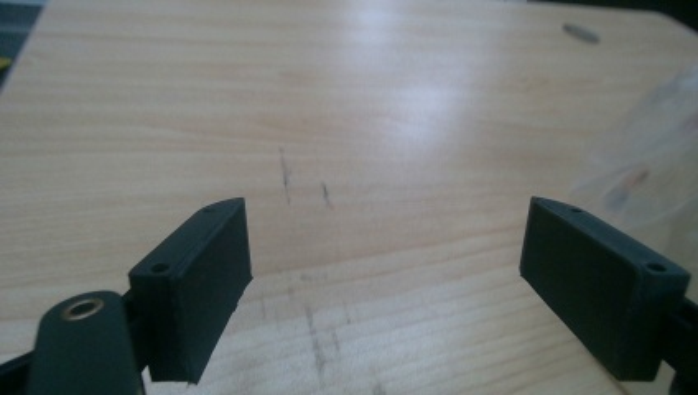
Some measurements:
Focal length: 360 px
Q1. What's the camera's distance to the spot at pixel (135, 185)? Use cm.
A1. 18 centimetres.

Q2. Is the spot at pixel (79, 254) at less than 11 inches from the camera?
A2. Yes.

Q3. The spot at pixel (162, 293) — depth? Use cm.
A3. 6 centimetres.

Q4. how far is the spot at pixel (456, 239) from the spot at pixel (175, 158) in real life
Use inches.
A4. 6 inches.

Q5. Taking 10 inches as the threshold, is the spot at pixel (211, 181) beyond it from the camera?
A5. No.

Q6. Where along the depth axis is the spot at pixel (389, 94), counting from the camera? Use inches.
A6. 11 inches.

